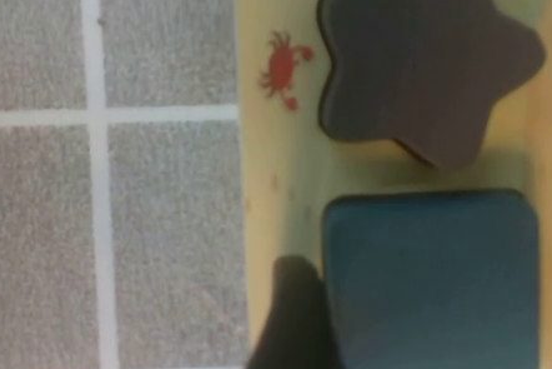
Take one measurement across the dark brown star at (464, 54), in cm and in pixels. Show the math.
Actual span ≈ 3.5 cm
Edge pixels: (330, 58), (544, 53)
Span in pixels = sqrt((544 - 330)^2 + (58 - 53)^2) = 214 px
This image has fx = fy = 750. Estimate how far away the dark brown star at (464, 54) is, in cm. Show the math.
Depth = focal length * actual span / span in pixels = 750 * 3.5 / 214 = 12.3 cm
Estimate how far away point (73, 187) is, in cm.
13.3
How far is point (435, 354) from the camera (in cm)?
12.8
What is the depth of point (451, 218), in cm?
12.5
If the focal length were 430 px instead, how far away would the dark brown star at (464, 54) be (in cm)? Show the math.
Depth = focal length * actual span / span in pixels = 430 * 3.5 / 214 = 7.0 cm
